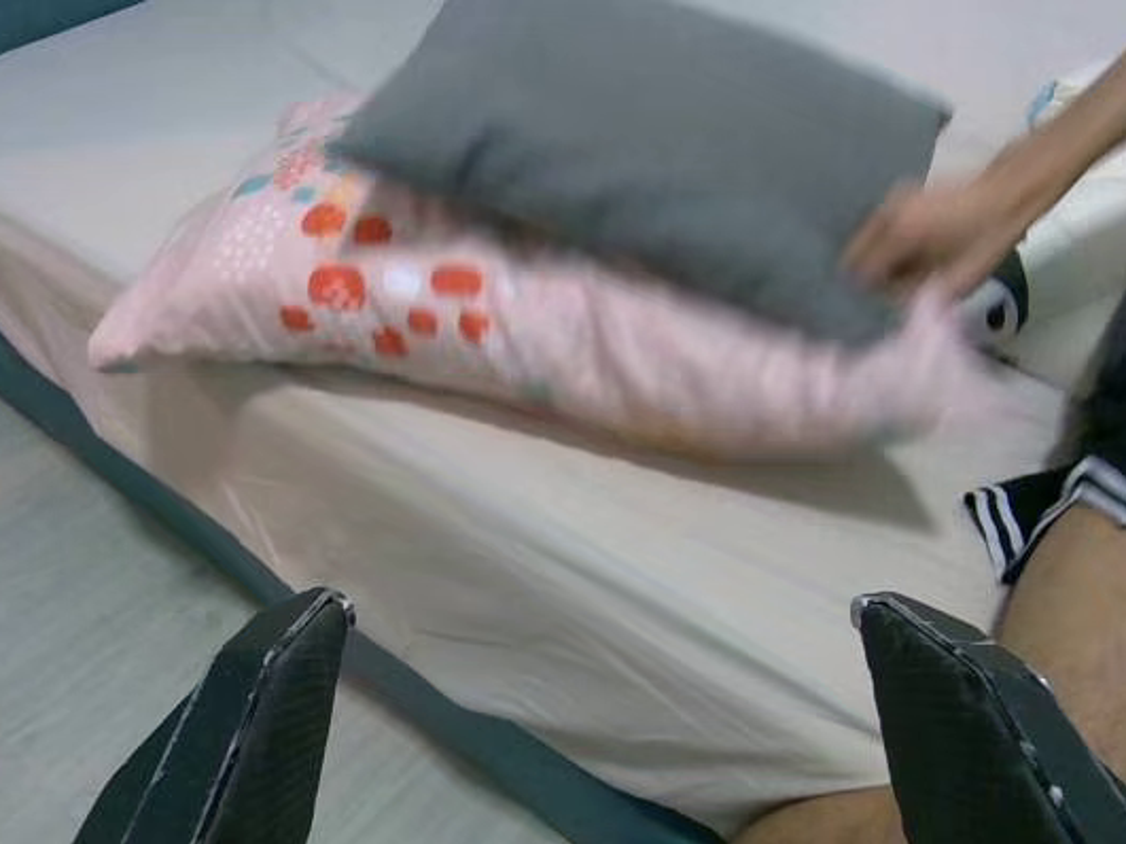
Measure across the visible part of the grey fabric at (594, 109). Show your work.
Actual size ≈ 31.4 cm
Edges: (421, 45), (868, 211)
Size in pixels = sqrt((868 - 421)^2 + (211 - 45)^2) = 477 px
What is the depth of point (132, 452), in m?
0.86
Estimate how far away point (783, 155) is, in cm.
50.5
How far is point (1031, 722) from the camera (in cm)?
7.9
